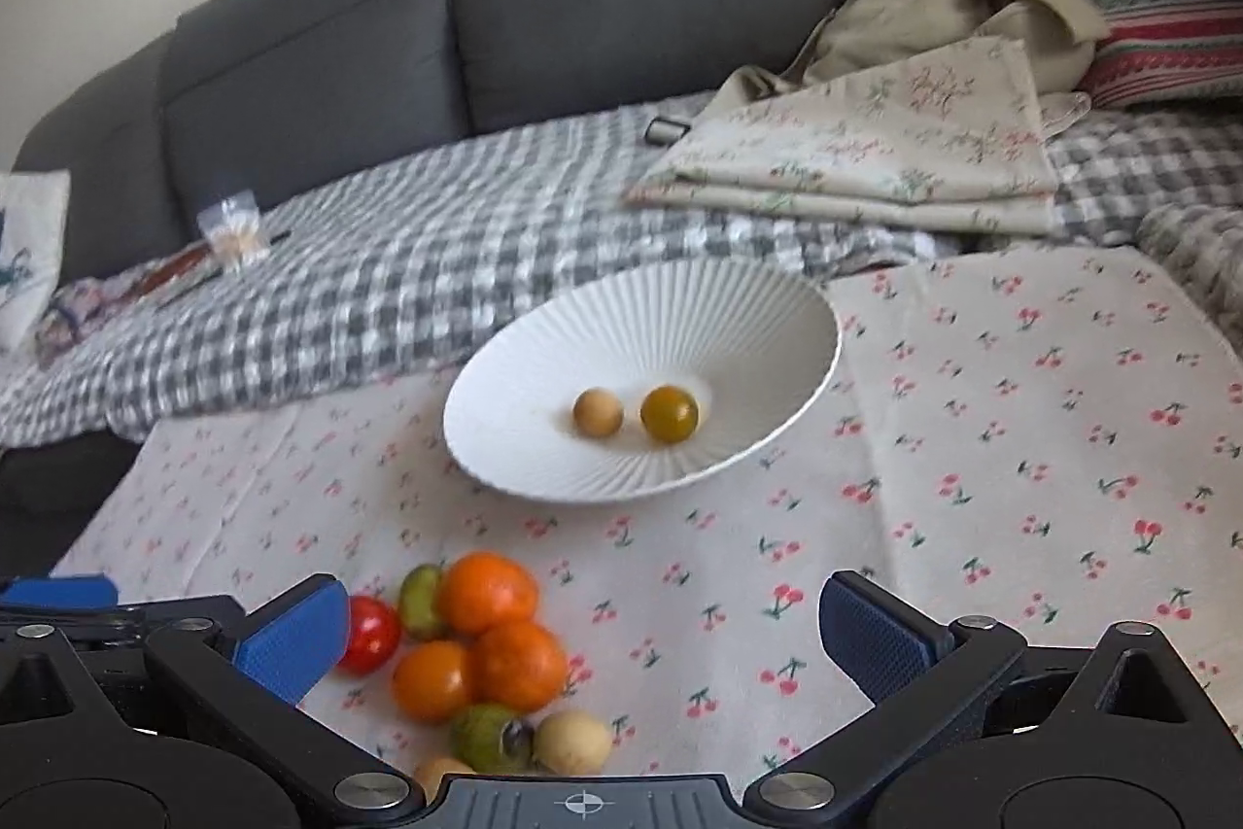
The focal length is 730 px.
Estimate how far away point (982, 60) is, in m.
0.48
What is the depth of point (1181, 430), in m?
0.24
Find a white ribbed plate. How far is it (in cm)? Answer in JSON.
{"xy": [712, 327], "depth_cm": 42.7}
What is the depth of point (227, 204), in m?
0.72
